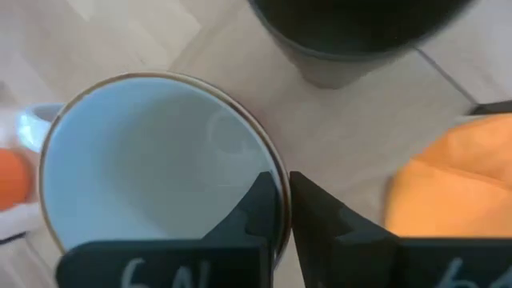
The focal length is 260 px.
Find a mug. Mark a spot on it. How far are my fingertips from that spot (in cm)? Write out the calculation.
Where the fingertips would meet: pixel (280, 187), depth: about 10.9 cm
Mug: pixel (157, 150), depth: about 13.1 cm
Forward = object depth - fingertip depth = 13.1 - 10.9 = 2.2 cm
Right of the fingertips: about -6.0 cm
Down from the fingertips: about -1.5 cm
Total distance = sqrt(forward^2 + right^2 + down^2) = sqrt(2.2^2 + (-6.0)^2 + (-1.5)^2) = 6.6 cm
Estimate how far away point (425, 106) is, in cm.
20.0
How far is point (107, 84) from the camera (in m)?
0.097
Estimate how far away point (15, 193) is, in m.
0.317
